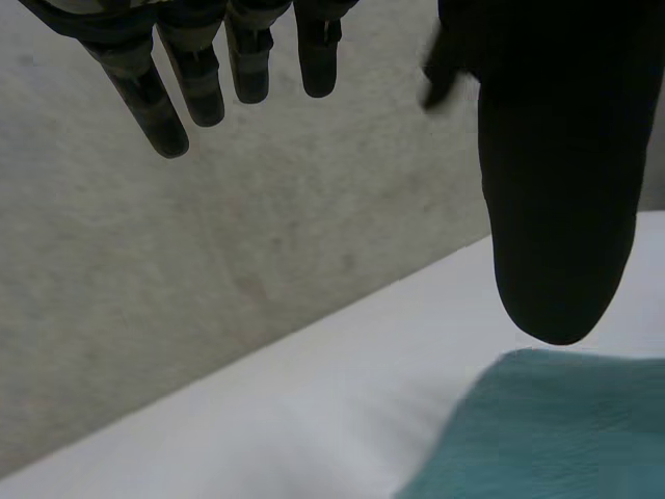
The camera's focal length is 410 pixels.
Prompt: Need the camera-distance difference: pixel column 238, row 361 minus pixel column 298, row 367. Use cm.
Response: 9.9

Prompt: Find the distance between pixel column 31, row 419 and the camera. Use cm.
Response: 52.9

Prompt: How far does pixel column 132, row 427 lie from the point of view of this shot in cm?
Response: 54.0

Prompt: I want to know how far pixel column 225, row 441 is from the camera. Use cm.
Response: 43.4

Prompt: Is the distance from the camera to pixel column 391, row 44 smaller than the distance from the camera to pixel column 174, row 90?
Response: No

